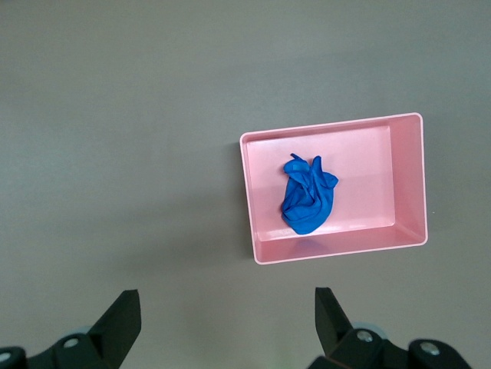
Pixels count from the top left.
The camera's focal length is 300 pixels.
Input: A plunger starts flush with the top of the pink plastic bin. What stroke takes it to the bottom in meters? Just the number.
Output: 0.084
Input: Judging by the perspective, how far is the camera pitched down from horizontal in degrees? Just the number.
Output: 82
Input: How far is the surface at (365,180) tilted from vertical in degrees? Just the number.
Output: 89
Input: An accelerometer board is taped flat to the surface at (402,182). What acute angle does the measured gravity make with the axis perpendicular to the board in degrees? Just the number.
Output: 81
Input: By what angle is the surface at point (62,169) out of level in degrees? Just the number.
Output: 0
